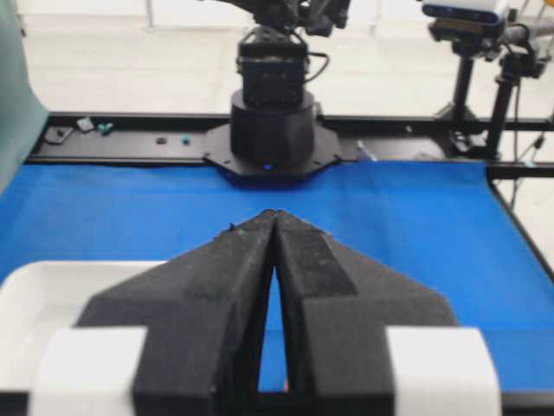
- Does the gap between the lens and the case at 35,295 exceed 38in? Reply YES or NO.
- NO.
- So how far is the spot at pixel 374,320 from the case at 35,295 in inches? Answer in a sentence.
- The spot at pixel 374,320 and the case at 35,295 are 19.0in apart.
- Work out how far the spot at pixel 374,320 is from the camera's viewpoint. Measure in inches. Answer in a sentence.
- The distance from the camera to the spot at pixel 374,320 is 3.4in.
- depth of the spot at pixel 257,123
Measure in inches. Answer in a sentence.
- The camera sees the spot at pixel 257,123 at a depth of 27.1in.
- Between the spot at pixel 189,387 and the spot at pixel 220,266, what's the distance in inches? Answer in a sentence.
- The vector from the spot at pixel 189,387 to the spot at pixel 220,266 has a length of 1.5in.
